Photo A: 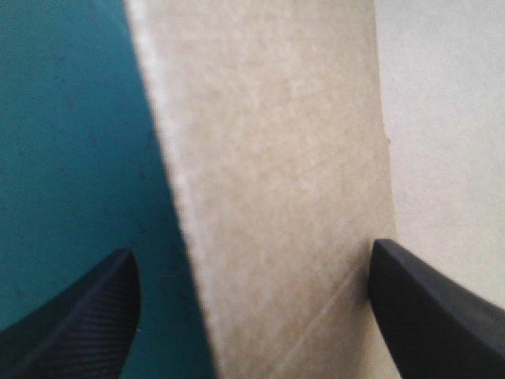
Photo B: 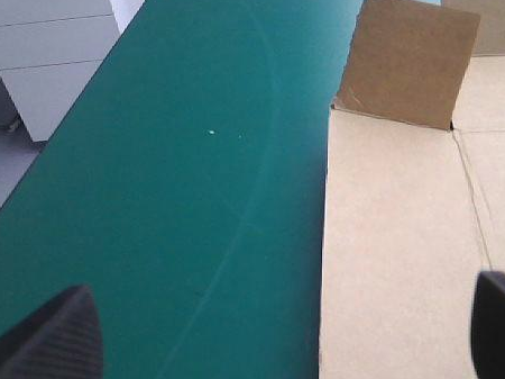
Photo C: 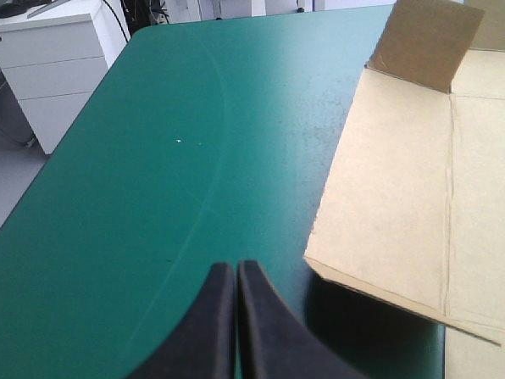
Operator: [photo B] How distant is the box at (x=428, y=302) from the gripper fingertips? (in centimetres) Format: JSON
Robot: {"answer_cm": 22.4}
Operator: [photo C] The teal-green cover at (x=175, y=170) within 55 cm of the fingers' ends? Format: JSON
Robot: {"answer": true}
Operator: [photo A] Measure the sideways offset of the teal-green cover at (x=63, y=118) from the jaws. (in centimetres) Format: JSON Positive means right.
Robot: {"right_cm": -8.2}
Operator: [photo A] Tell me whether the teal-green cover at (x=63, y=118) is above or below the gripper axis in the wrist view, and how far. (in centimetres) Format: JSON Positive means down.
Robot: {"down_cm": -3.2}
